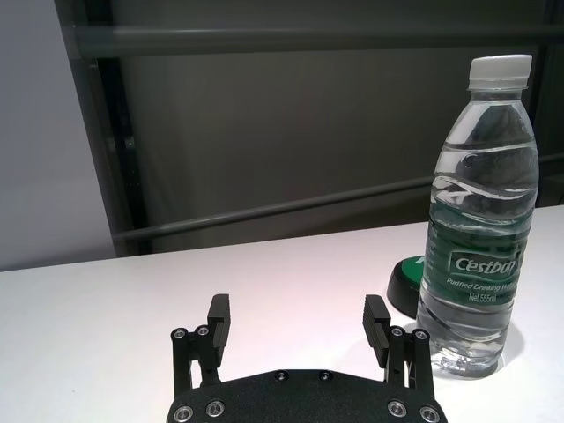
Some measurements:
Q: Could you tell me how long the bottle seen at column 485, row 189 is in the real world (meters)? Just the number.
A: 0.219
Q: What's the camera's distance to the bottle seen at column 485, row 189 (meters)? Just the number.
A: 0.215
